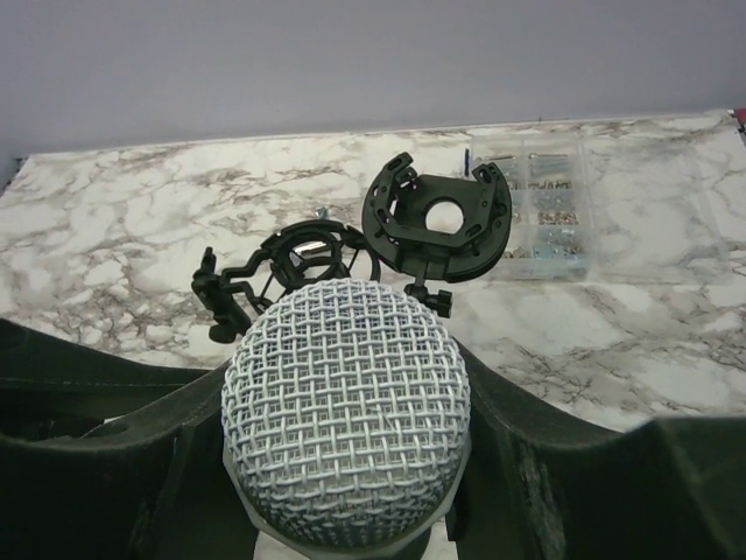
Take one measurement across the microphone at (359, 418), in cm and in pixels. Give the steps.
True size ≈ 4.2 cm
Edge pixels: (222, 421), (469, 416)
Size in pixels = √((469 − 222)² + (421 − 416)²) = 247 px
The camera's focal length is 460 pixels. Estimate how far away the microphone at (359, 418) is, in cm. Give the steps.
Depth = focal length × true size ÷ size in pixels = 460 × 4.2 ÷ 247 = 7.8 cm
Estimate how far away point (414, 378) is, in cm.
8.3
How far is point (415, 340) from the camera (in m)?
0.088
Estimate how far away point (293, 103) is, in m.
0.675
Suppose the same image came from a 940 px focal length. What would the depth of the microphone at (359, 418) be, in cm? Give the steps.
Depth = focal length × true size ÷ size in pixels = 940 × 4.2 ÷ 247 = 16.0 cm
